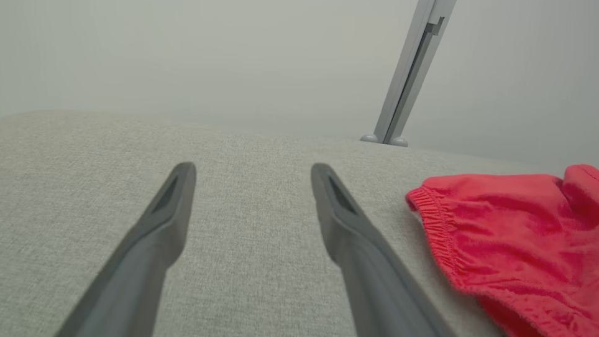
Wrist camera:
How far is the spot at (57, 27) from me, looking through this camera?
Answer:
56.2 centimetres.
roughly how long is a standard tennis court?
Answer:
a standard tennis court is about 23.8 metres (78 feet) long.
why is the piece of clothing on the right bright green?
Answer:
it's not green, it's red
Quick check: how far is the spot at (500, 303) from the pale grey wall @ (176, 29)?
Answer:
64.4 centimetres.
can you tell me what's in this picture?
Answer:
a gripper's two grey fingers reach over a speckled grey surface with a crumpled red piece of fabric on the right and a metal post standing near a pale wall at the back.
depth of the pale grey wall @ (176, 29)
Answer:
57.8 centimetres.
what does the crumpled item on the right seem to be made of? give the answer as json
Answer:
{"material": "fabric"}
